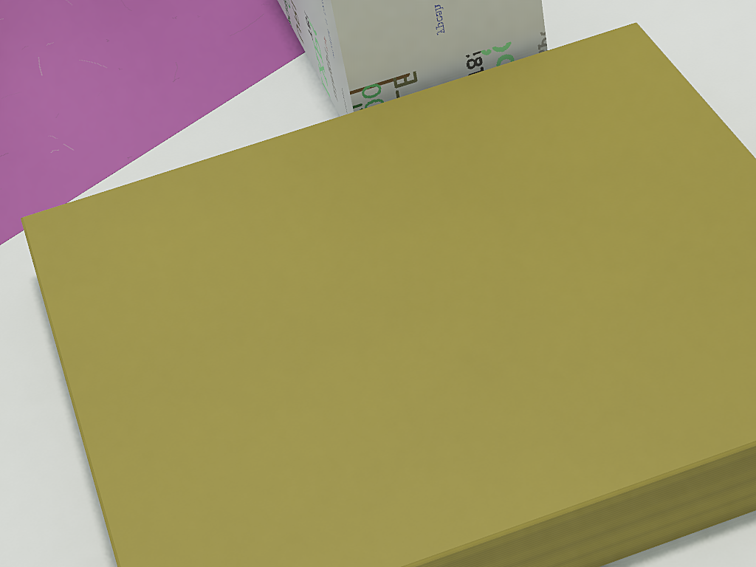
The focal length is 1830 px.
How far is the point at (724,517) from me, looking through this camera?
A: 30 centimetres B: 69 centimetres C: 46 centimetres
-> C
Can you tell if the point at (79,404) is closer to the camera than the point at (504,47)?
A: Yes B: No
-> A
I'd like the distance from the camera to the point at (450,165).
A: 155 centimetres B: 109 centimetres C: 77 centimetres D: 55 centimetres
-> D
